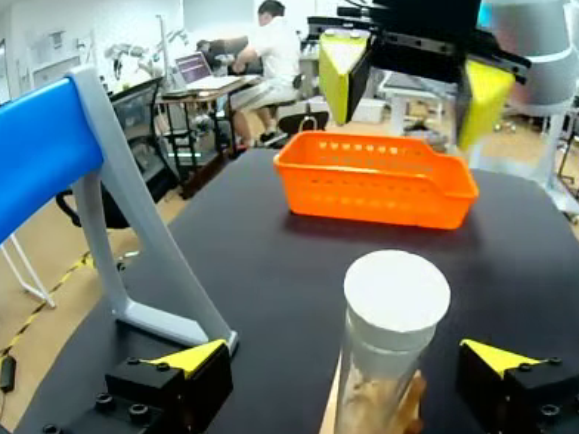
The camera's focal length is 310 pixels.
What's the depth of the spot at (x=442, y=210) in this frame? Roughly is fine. 0.40 m
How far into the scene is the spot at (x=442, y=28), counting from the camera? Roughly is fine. 0.14 m
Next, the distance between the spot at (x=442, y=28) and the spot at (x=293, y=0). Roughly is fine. 5.47 m
